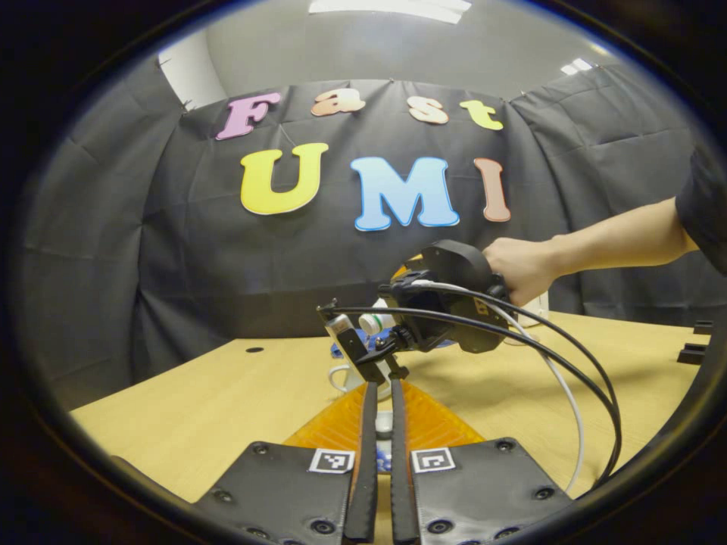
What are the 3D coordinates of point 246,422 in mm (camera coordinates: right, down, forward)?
(-183, 253, 266)

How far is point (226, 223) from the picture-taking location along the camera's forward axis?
79.9cm

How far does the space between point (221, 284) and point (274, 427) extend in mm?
686

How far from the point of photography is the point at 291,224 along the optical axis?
0.806m

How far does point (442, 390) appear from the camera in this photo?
1.140 ft

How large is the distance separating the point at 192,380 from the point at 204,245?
594mm

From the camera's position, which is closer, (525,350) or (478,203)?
(525,350)

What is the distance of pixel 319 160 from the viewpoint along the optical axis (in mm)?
827

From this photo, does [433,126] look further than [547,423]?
Yes

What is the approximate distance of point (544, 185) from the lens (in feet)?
2.645

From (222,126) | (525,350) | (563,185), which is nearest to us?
(525,350)

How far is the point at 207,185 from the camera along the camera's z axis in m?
0.809

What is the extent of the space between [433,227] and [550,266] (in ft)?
2.033

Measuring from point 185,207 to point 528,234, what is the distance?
1.445m

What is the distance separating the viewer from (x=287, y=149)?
2.743 ft

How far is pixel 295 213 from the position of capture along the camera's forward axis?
810mm

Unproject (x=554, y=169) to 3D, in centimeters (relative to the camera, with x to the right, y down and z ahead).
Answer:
(86.7, -55.3, 75.5)

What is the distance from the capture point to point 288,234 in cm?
80.4

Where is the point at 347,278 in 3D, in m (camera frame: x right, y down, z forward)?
(-0.052, 0.021, 0.798)

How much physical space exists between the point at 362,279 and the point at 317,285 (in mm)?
151

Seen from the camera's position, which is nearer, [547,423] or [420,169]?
[547,423]

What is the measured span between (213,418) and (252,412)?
0.073 m

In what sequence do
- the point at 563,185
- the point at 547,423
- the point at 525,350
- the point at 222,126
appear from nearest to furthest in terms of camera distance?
the point at 547,423
the point at 525,350
the point at 563,185
the point at 222,126
